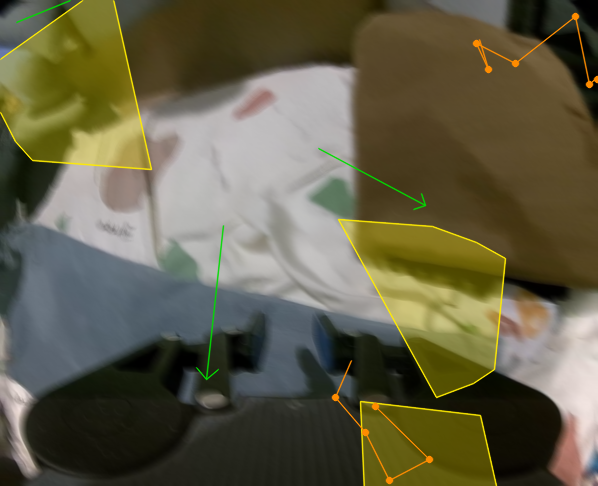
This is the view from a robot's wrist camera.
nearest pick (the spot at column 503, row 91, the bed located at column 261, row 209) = the spot at column 503, row 91
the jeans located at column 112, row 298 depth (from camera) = 29.2 centimeters
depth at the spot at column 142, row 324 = 26.3 centimeters
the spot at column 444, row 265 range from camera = 20.0 centimeters
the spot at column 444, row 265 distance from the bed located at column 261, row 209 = 17.9 centimeters
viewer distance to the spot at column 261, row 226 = 26.4 centimeters
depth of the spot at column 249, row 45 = 36.4 centimeters
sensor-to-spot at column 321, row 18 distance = 28.6 centimeters
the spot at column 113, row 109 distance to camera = 60.0 centimeters
